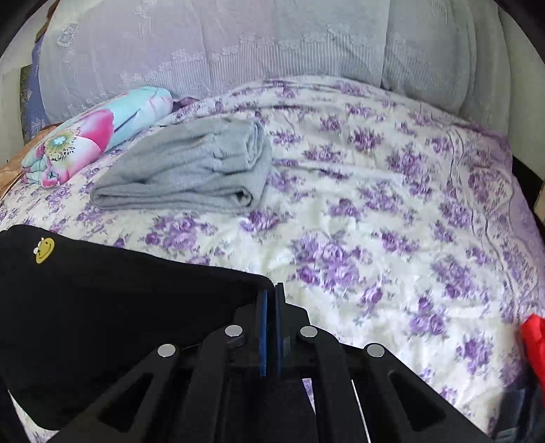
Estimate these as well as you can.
How far is point (99, 190) from where the picture was taken? Around 23.2cm.
Point (288, 336) or the grey folded cloth at (185, 170): which one is nearer the camera? Point (288, 336).
does point (168, 157) sit closer to the lens than point (202, 358) does No.
What depth would a depth sensor at the camera report for point (342, 338)? Around 13.4cm.
Of the two, point (132, 180) and point (207, 91), which one is farther back? Point (207, 91).
